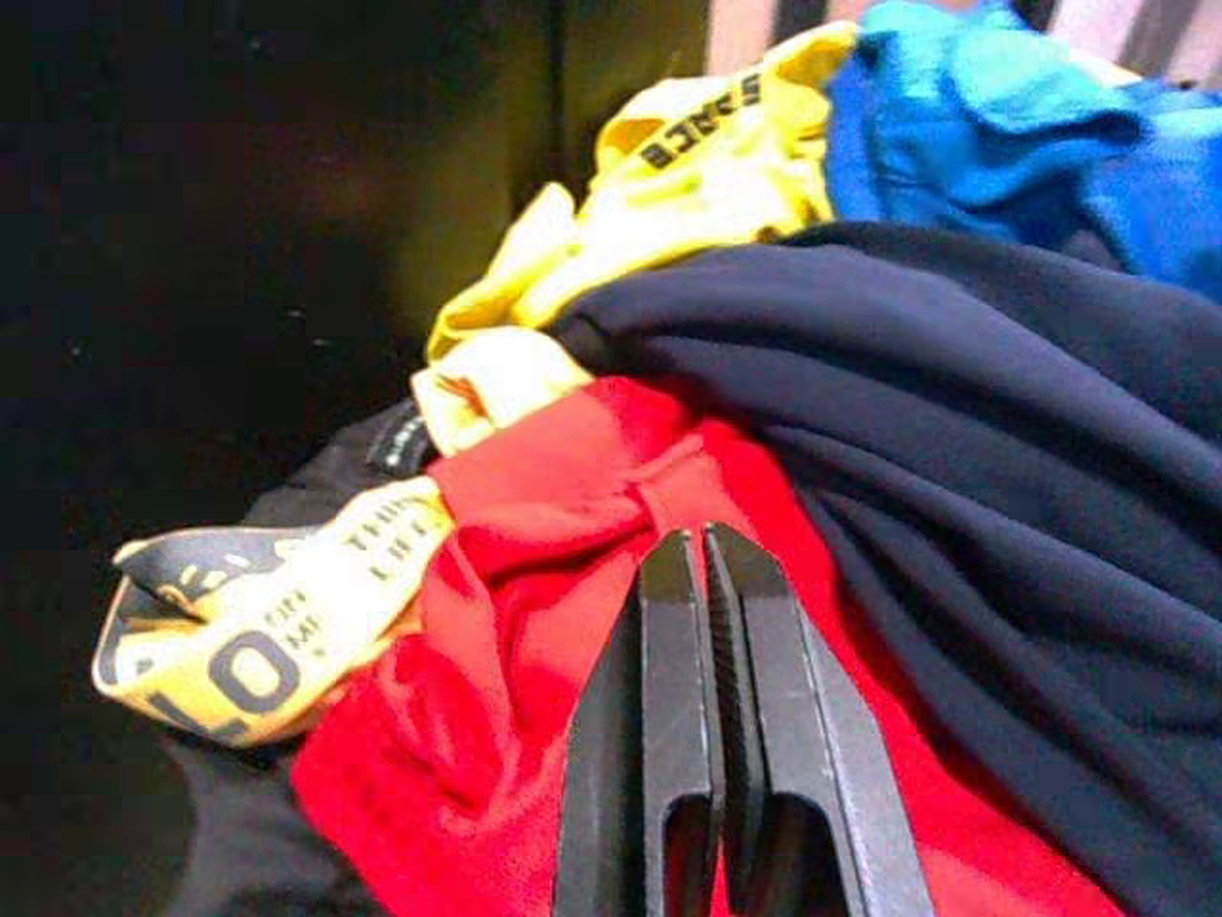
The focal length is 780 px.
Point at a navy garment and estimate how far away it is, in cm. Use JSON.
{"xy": [990, 415], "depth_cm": 20.4}
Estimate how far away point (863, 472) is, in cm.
21.4
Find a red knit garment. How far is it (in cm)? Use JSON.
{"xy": [430, 774], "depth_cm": 17.5}
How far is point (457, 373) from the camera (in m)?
0.276
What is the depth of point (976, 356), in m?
0.203
